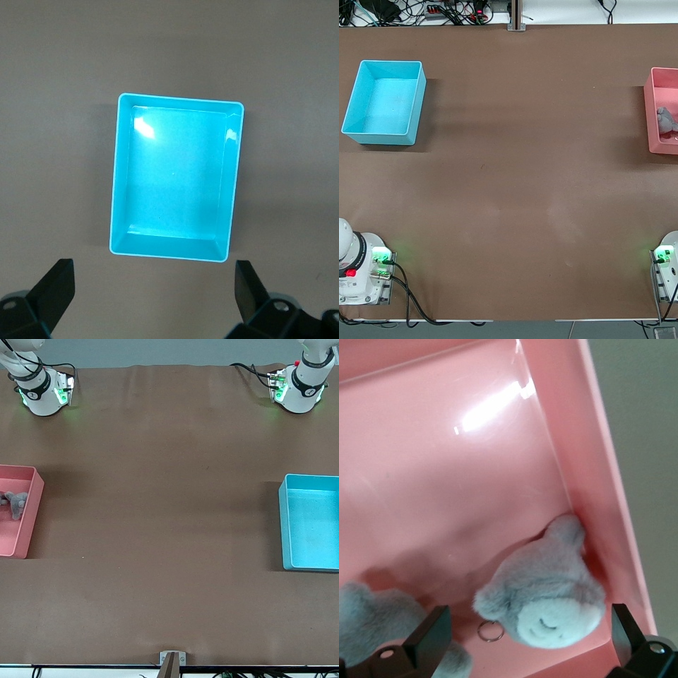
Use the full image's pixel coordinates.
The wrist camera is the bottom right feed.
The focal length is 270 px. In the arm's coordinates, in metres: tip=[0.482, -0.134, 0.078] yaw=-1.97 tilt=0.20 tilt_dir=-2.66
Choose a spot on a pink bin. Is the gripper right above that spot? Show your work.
Pink bin: at (604, 479)
Where the gripper would land: (528, 592)
Offset right in the image ≈ 0.049 m
Offset up in the image ≈ 0.075 m
Image right, in the arm's axes = (cos(yaw), sin(yaw)) = (cos(-1.97), sin(-1.97)) = (-0.389, -0.921)
Image up, in the arm's axes = (-sin(yaw), cos(yaw)) = (0.921, -0.389)
Move = offset right · image right + offset up · image up = 0.049 · (-0.389, -0.921) + 0.075 · (0.921, -0.389) = (0.050, -0.074) m
New position = tip + move = (0.482, -0.134) + (0.050, -0.074) = (0.532, -0.208) m
Distance to move = √(0.050² + (-0.074)²) = 0.089 m
Lined up (within 0.02 m)? 0.089 ≥ 0.02, so no
